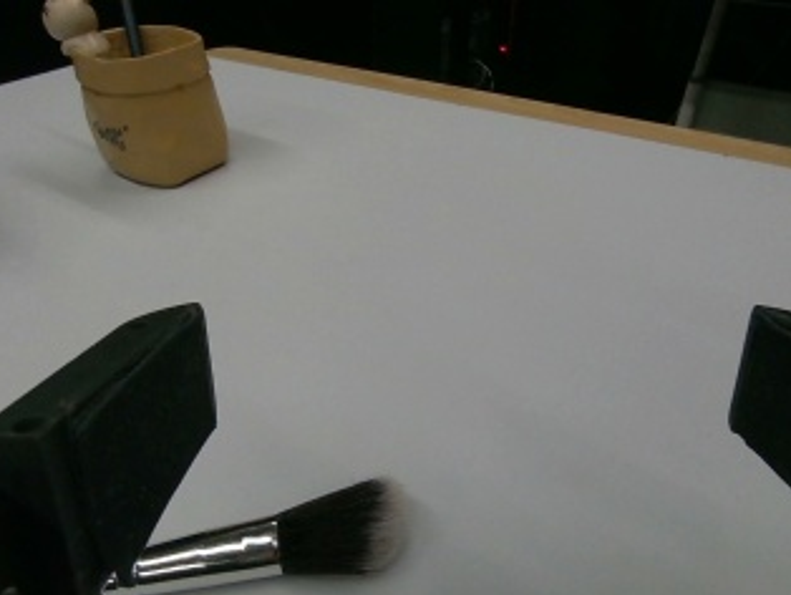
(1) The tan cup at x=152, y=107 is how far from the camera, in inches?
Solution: The depth is 12.1 inches.
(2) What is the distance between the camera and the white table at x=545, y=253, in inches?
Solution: 10.8 inches.
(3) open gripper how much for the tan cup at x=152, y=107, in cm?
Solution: Something like 7.5 centimetres.
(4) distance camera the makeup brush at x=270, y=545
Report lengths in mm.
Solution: The camera is 147 millimetres from the makeup brush at x=270, y=545.
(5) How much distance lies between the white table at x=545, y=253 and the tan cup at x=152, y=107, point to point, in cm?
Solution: Around 23.3 centimetres, point to point.
